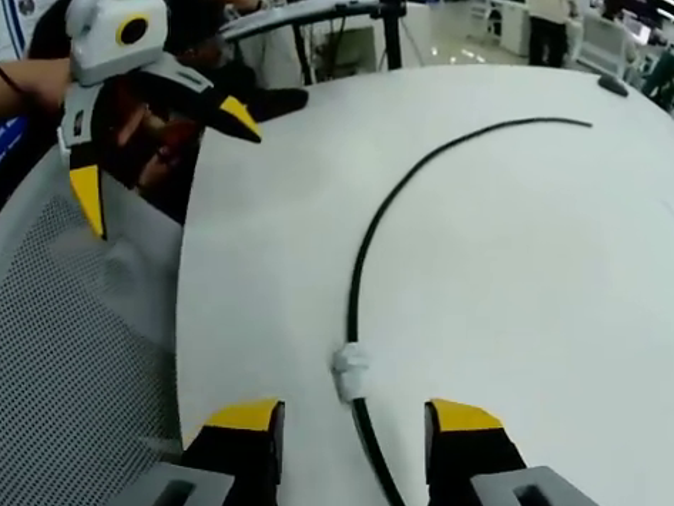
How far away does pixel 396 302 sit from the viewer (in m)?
0.200

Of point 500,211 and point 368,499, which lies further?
point 500,211

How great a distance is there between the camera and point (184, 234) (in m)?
0.278

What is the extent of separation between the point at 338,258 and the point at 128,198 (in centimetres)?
21.4

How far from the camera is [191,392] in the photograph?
0.176m

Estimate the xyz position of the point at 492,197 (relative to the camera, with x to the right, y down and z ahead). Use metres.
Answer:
(0.143, -0.052, 0.250)

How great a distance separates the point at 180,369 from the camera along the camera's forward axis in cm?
18.7

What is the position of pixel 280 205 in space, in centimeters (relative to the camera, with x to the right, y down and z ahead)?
(-5.4, -4.4, 27.9)

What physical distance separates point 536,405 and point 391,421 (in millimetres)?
92

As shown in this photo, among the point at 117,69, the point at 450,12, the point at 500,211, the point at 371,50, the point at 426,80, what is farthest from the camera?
the point at 450,12

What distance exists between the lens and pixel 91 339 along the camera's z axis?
16.8cm

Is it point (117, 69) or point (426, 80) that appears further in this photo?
point (426, 80)

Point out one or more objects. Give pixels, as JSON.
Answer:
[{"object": "cable gland", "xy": [348, 374]}]

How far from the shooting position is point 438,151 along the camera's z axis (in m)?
0.297

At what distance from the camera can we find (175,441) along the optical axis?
17.4cm

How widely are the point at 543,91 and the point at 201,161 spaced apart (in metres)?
0.597

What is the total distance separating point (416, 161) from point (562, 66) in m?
3.497

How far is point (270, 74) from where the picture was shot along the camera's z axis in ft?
4.453
